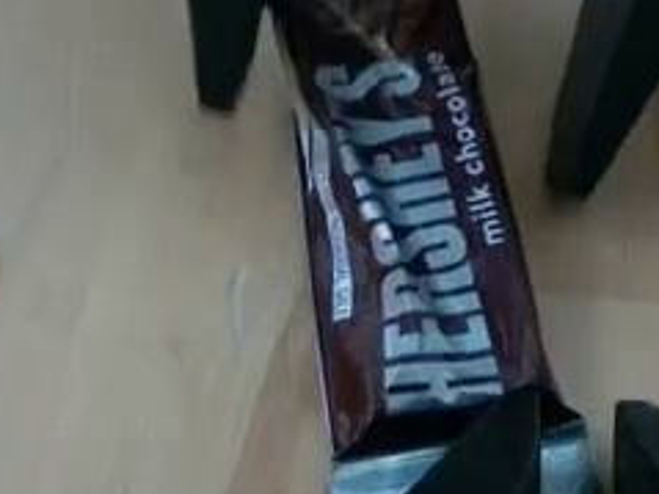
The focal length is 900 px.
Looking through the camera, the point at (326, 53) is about 12.6 cm away.
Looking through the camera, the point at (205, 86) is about 12.1 cm away.
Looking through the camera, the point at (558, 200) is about 12.7 cm away.
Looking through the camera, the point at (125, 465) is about 10.8 cm away.
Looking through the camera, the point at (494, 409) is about 10.0 cm away.
